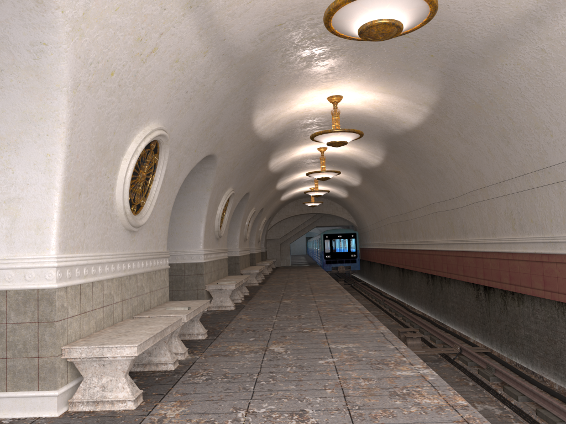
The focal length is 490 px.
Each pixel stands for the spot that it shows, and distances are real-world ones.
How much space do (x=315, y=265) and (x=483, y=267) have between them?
20338 millimetres

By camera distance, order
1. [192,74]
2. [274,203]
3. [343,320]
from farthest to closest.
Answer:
[274,203], [343,320], [192,74]

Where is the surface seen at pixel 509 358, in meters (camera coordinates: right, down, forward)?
(4.08, 2.64, 8.83)

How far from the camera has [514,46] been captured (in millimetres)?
5652

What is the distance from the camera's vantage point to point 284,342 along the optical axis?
627 cm

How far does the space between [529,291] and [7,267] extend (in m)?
7.38

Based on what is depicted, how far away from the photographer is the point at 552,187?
6.85 m

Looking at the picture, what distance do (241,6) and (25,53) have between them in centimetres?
230

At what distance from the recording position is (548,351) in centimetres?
756

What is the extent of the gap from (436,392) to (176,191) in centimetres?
464

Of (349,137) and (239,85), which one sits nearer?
(239,85)

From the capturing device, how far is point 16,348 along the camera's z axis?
379 centimetres

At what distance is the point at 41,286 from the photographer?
3.80 m

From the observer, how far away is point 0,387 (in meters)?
3.78

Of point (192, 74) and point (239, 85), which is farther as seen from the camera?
point (239, 85)

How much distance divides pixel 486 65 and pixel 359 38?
246 centimetres

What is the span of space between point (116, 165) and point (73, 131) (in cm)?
102

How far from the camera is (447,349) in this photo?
9.67 meters

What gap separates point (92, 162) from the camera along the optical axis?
14.1ft

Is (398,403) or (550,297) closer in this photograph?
(398,403)

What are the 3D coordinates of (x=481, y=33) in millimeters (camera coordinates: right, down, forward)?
(2343, -2108, 5779)

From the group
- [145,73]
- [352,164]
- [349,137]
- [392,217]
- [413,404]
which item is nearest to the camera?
[413,404]

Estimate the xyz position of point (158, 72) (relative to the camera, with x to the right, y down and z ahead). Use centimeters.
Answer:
(-121, -136, 477)
